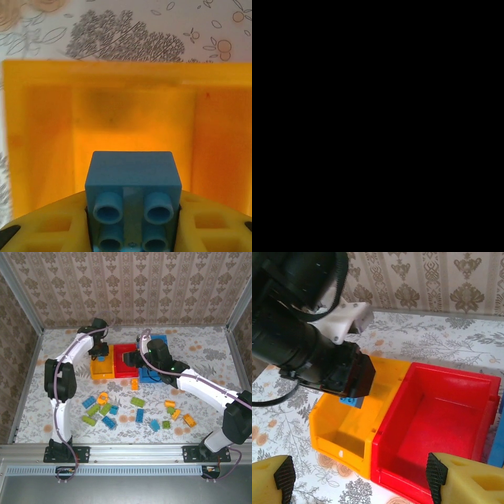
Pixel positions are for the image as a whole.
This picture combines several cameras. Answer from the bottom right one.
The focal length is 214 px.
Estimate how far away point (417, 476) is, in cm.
30.1
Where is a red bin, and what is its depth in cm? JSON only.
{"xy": [438, 416], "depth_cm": 34.2}
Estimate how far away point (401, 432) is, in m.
0.33
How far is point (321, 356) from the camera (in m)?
0.23
